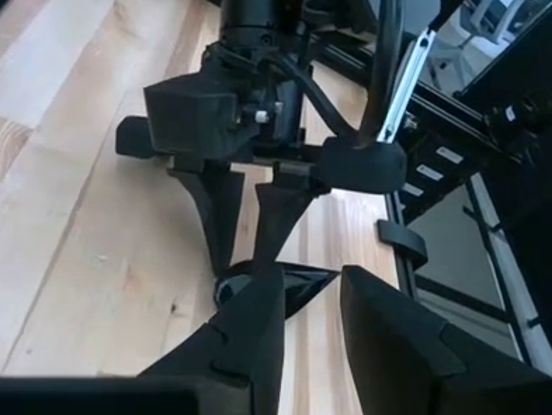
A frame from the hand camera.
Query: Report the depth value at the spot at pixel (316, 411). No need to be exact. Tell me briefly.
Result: I'd estimate 0.3 m.
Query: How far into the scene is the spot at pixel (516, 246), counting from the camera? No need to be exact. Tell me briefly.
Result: Close to 2.4 m.
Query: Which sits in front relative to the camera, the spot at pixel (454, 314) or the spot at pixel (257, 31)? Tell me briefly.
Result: The spot at pixel (257, 31), it seems.
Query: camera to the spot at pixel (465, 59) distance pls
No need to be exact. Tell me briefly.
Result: I'd say 3.3 m.
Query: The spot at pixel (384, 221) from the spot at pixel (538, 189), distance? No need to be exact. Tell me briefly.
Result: Close to 2.3 m.
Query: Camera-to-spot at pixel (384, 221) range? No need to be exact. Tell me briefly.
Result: The depth is 0.4 m.
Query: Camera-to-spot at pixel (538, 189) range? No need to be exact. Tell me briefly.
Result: I'd say 2.4 m.
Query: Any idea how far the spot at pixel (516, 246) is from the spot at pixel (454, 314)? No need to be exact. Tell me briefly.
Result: The distance is about 0.8 m.
